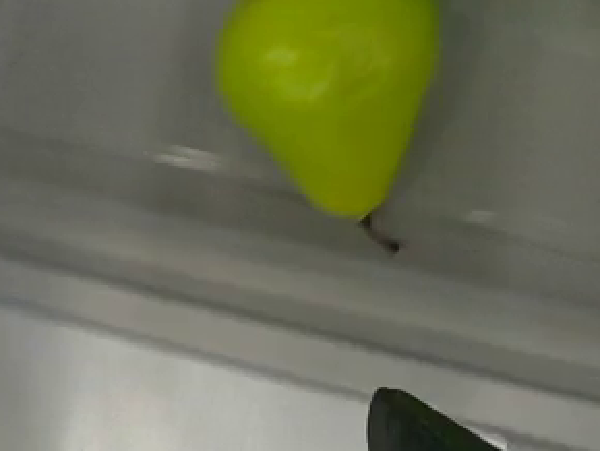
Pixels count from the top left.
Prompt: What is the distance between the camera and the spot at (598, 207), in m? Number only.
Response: 0.315

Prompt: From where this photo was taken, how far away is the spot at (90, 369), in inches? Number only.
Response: 13.1

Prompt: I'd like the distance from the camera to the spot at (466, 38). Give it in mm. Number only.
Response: 322

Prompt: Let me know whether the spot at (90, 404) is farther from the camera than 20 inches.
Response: no

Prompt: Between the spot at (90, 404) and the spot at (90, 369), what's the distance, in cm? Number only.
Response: 1.5

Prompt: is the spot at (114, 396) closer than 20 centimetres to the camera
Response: no

